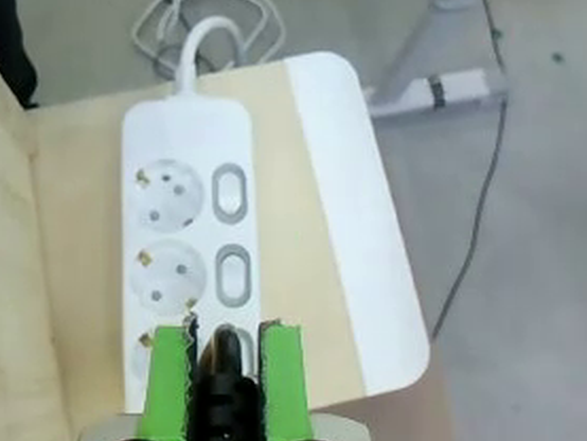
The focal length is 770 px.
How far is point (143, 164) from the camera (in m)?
0.39
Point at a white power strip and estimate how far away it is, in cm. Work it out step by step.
Pixel: (189, 210)
Edges: (123, 252), (256, 248)
Apparent span = √((256 − 123)² + (252 − 248)²) = 133 px
Actual span ≈ 6.7 cm
Distance = focal length × actual span / apparent span = 770 × 6.7 / 133 = 38.8 cm
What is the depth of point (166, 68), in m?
1.52
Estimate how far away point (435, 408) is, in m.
0.45
